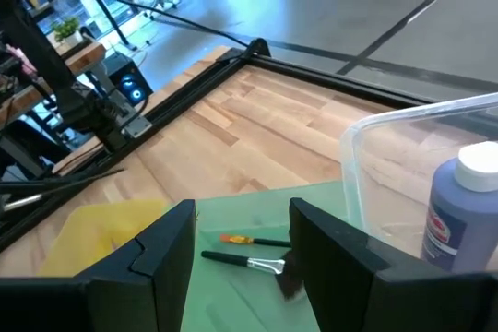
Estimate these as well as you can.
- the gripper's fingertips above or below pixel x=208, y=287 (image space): Above.
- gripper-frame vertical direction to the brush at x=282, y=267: Down.
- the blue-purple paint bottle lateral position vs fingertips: 15.8 cm to the right.
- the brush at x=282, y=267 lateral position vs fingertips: 6.4 cm to the right.
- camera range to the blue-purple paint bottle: 19.9 cm.
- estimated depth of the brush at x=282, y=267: 35.9 cm.
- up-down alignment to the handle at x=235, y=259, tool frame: 19.8 cm down.
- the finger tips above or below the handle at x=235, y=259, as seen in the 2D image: Above.
